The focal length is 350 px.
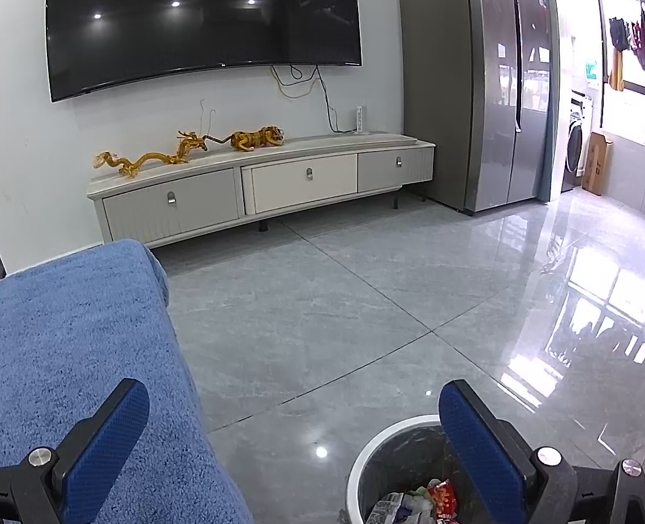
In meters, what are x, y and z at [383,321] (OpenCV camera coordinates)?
(0.196, 0.186, 1.085)

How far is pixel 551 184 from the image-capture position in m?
2.233

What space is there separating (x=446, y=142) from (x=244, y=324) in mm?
1575

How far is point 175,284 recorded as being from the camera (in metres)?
1.273

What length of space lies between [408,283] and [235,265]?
2.289ft

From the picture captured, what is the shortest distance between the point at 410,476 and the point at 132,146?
1.595m

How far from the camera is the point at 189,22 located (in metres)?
1.195

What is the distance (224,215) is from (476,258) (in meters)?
1.124

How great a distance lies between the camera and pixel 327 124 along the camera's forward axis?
6.108 feet

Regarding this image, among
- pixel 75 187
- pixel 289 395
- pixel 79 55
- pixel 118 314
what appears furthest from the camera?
pixel 75 187

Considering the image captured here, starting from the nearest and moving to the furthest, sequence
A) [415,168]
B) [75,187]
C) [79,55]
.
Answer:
[79,55] → [75,187] → [415,168]

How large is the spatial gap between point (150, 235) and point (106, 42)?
892 millimetres

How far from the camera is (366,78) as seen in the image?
1.871 m

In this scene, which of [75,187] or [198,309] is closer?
[198,309]

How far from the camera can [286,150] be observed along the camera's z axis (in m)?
1.524

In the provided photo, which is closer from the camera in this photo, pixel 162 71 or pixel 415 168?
pixel 162 71

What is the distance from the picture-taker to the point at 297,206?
1.638 metres

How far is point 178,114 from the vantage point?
1410 millimetres

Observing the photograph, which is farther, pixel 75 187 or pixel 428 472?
pixel 75 187

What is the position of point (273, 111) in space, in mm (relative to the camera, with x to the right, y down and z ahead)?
(-239, -778, 1667)

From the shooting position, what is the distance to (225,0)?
1.225 m

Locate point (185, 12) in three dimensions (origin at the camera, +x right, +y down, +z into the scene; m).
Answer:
(-0.570, -1.122, 1.161)

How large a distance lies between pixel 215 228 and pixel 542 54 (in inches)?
94.30
